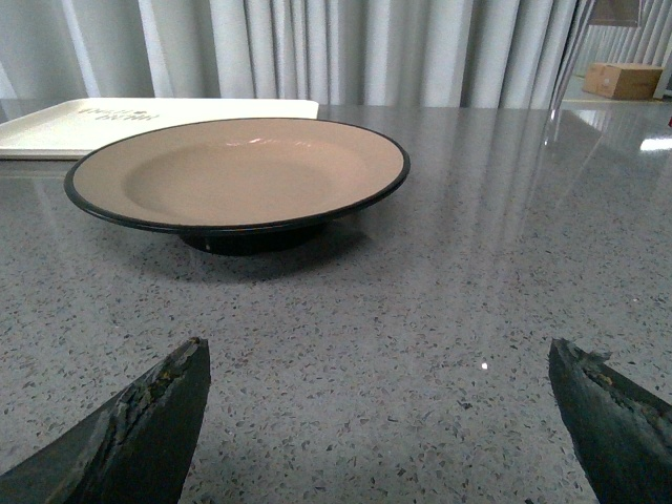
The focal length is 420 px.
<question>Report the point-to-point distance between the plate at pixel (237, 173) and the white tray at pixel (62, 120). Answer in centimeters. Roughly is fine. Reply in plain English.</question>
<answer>Just about 40 cm.</answer>
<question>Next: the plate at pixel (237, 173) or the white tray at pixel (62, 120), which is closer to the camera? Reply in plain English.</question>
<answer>Looks like the plate.</answer>
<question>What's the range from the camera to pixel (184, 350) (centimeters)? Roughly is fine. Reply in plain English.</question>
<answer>Its depth is about 9 cm.</answer>
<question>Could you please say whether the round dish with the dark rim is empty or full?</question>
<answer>Empty</answer>
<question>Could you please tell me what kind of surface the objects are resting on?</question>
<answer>A grey speckled, shiny surface</answer>
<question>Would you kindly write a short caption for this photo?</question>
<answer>A beige dish with a dark rim sits on a speckled grey surface in front of a pale curtain.</answer>
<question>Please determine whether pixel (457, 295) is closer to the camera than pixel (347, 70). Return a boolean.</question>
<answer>True</answer>
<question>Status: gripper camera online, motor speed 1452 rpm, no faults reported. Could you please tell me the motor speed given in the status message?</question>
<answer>1452 rpm</answer>
